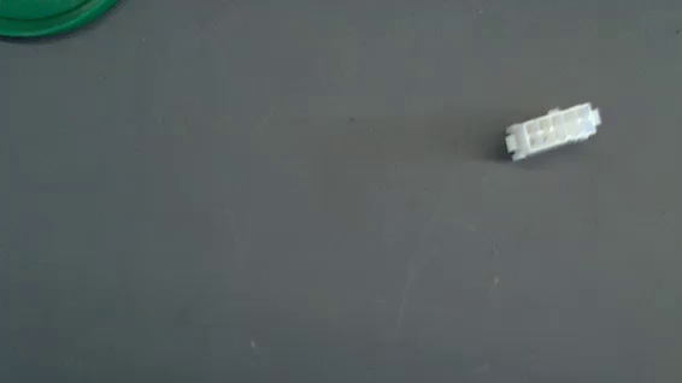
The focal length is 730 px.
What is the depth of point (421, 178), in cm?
26.1
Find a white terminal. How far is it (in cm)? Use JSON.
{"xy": [551, 131], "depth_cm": 23.9}
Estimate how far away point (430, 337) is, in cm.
26.9
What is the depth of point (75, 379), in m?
0.269
